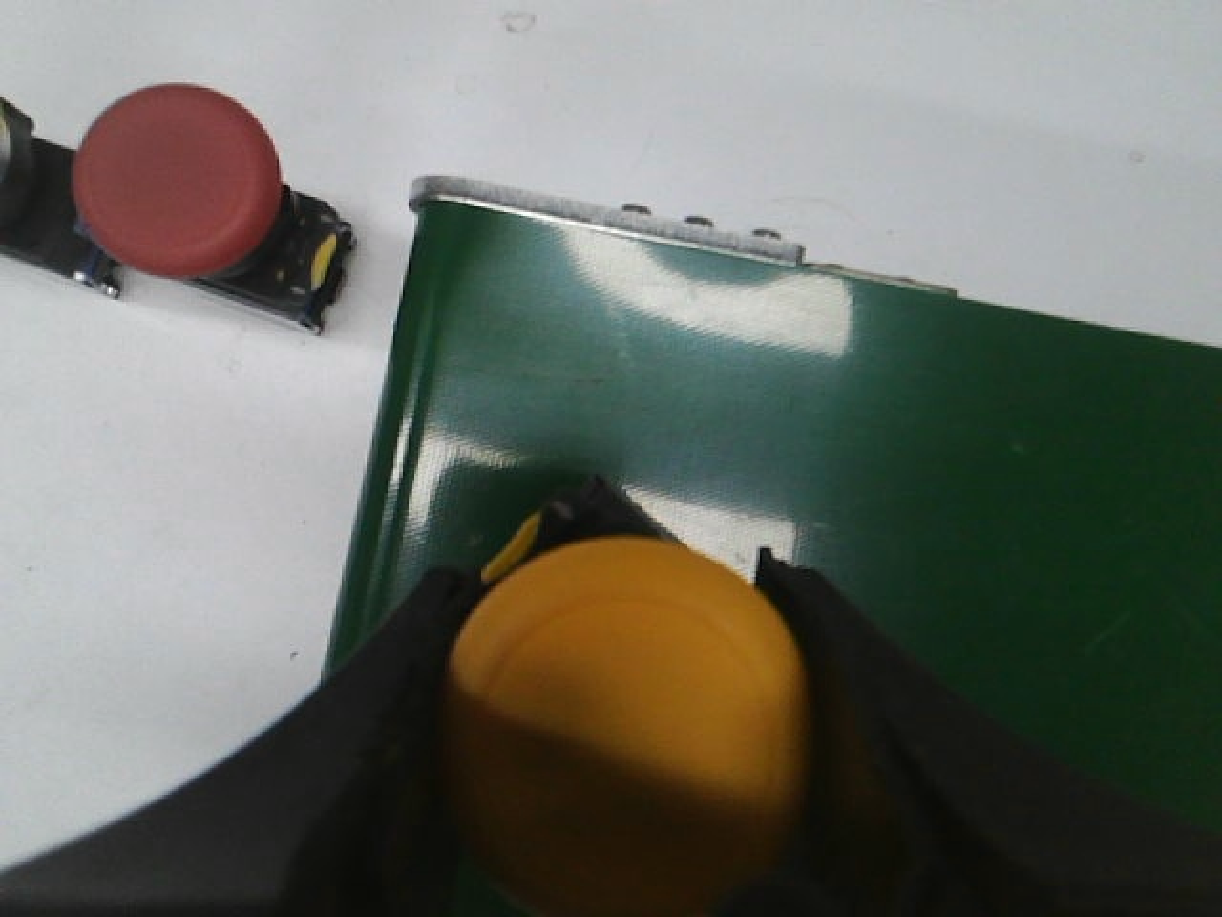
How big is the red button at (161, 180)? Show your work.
True size ≈ 3.7 cm
Opposite edges: (73, 180), (279, 180)
Size in the image = 279 − 73 = 206 px
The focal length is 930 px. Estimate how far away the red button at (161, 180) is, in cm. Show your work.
Distance from the camera = focal length × true size / size in the image = 930 × 3.7 / 206 = 16.7 cm
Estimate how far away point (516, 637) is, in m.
0.097
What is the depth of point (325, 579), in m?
0.246
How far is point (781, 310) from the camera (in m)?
0.190
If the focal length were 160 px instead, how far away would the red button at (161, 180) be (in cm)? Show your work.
Distance from the camera = focal length × true size / size in the image = 160 × 3.7 / 206 = 2.9 cm
